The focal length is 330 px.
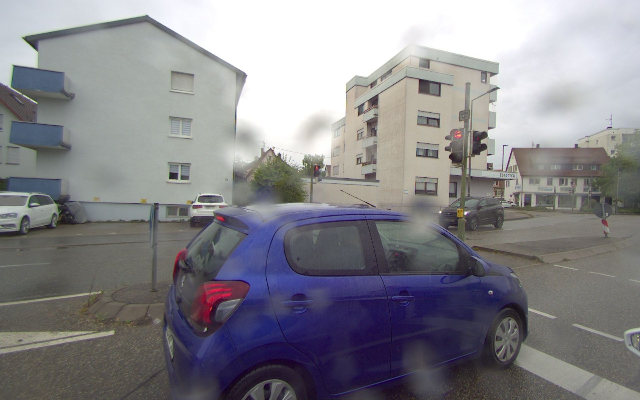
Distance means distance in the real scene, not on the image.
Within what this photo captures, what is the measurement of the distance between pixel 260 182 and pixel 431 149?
746 inches

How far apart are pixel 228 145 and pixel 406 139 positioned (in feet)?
52.9

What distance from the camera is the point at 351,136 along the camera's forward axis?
3961cm

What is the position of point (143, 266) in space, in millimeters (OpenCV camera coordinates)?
(-10367, 3594, 19046)

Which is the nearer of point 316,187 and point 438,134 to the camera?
point 316,187

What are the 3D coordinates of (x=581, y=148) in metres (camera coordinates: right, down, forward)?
(54.90, -10.90, 69.51)

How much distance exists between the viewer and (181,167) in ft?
65.7

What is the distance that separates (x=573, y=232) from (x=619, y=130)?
247ft

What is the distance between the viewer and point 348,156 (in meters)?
40.2

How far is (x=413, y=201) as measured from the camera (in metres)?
29.7

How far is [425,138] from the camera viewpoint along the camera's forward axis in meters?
30.0

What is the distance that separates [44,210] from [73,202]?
443 cm

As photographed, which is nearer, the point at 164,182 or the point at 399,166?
the point at 164,182

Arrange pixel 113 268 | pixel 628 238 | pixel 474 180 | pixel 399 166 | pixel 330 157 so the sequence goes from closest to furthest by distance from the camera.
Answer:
pixel 628 238
pixel 113 268
pixel 399 166
pixel 474 180
pixel 330 157

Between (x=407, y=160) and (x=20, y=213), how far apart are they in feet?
85.0

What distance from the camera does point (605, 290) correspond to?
1243 cm

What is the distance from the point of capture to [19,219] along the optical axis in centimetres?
1140

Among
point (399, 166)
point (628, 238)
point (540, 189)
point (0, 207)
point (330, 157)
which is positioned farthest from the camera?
point (540, 189)

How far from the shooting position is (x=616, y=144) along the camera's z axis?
5861 centimetres

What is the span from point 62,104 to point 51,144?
89.5 inches

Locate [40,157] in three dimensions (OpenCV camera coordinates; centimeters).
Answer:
(-1498, -230, 1745)

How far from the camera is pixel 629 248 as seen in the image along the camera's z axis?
1033cm

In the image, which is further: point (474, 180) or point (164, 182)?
point (474, 180)
